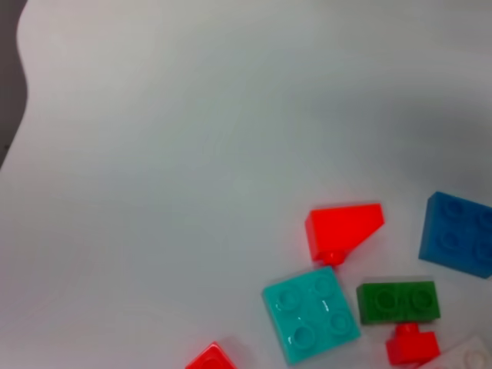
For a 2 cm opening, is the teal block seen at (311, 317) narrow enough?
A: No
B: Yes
A
